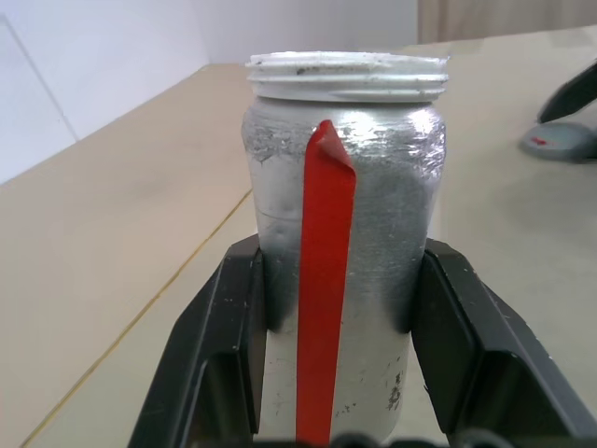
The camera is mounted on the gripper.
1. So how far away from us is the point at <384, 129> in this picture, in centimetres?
6.5cm.
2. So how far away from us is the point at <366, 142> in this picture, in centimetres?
6.4cm.
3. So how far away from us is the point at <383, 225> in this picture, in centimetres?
6.8cm.
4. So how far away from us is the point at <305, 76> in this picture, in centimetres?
6.3cm.
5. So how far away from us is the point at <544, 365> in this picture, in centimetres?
6.0cm.
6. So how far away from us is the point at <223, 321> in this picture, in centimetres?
6.4cm.
